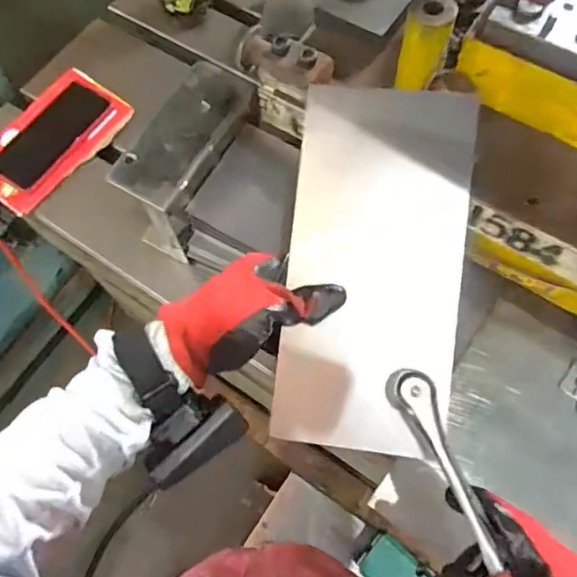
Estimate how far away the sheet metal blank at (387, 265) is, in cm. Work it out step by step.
Opposite edges: (401, 91), (359, 451)
True span ≈ 25.6 cm
Span in the image = √((401 - 359)² + (451 - 91)²) = 362 px
Focal length ≈ 540 px
Distance from the camera = focal length × true span / span in the image = 540 × 25.6 / 362 = 38.2 cm
